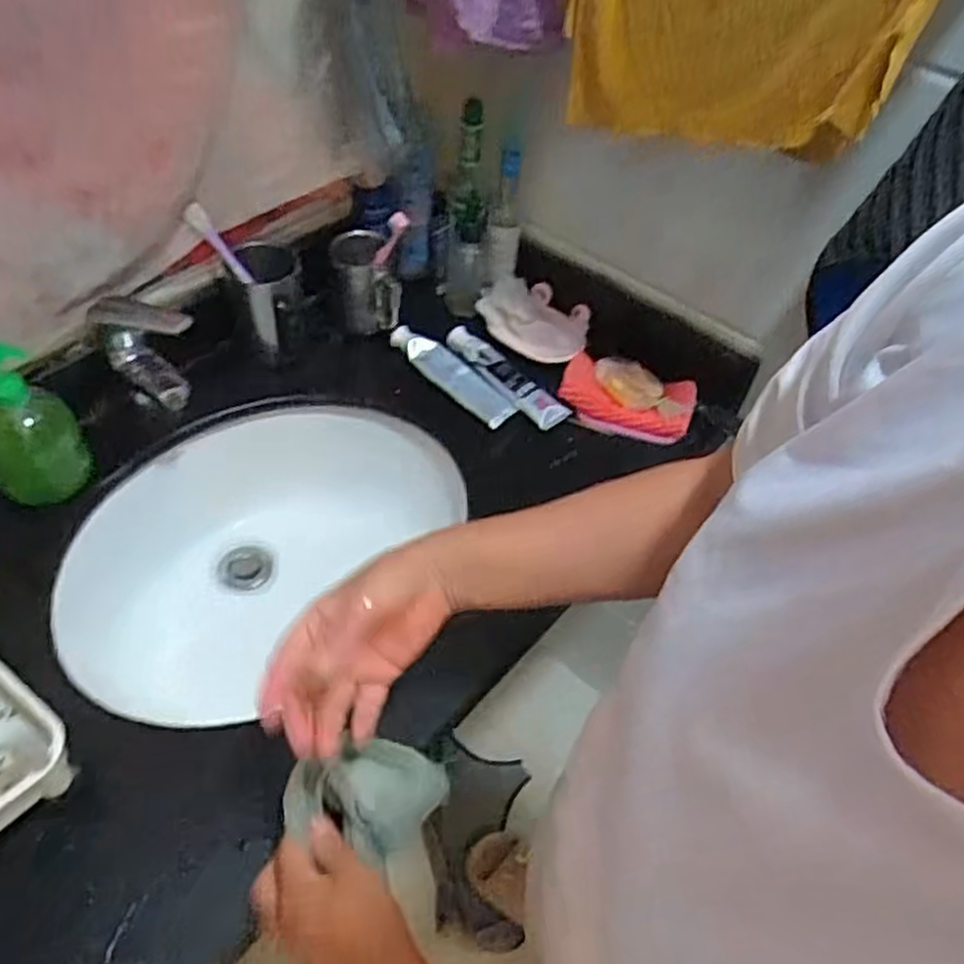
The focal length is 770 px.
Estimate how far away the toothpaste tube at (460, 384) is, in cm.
92.0
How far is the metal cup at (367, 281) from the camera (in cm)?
93.2
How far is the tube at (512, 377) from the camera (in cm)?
92.4
